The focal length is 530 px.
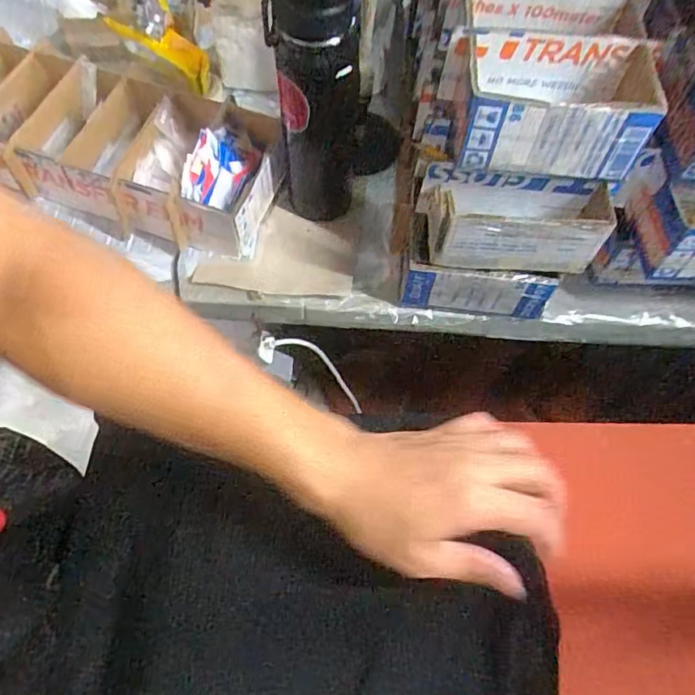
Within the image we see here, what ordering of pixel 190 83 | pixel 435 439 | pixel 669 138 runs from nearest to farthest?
pixel 435 439
pixel 669 138
pixel 190 83

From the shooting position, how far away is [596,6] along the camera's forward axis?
49.2 cm

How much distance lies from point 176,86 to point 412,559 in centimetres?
64.6

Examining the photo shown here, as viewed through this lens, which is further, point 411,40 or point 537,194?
point 411,40

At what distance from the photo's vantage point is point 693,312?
604 mm

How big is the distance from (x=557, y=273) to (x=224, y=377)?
37.1cm

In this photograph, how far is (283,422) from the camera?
0.30 metres

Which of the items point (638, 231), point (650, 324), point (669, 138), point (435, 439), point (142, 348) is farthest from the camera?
point (650, 324)

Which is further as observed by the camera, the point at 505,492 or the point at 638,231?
the point at 638,231

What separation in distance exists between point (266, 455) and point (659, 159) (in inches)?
18.64

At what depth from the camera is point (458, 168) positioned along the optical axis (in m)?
0.48

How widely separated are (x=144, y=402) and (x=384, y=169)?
0.50 metres

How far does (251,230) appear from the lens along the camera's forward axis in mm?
623

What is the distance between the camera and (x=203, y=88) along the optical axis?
27.43 inches

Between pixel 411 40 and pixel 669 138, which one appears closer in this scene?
pixel 669 138

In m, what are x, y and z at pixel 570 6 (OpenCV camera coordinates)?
(0.208, -0.318, 0.494)

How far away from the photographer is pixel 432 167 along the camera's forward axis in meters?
0.49

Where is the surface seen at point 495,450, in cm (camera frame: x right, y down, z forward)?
(8.7, 6.1, 31.4)

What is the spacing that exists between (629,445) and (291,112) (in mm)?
426

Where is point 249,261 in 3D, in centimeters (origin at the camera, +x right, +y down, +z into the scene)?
(-11.5, -10.2, 62.7)

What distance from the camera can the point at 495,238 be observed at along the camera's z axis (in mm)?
485

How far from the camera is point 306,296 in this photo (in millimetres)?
598

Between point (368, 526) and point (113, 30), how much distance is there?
2.452ft
